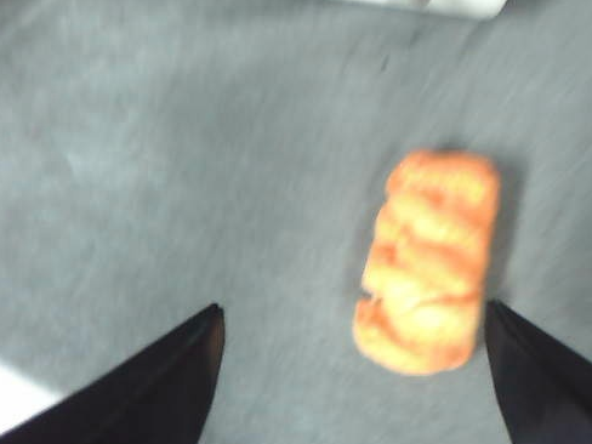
Question: How broad is the bread at (430,261)?
Options: 3.1cm | 5.6cm
Answer: 5.6cm

Question: What is the maximum extent of the bread at (430,261)?
Options: 17.0cm | 26.7cm | 10.8cm
Answer: 10.8cm

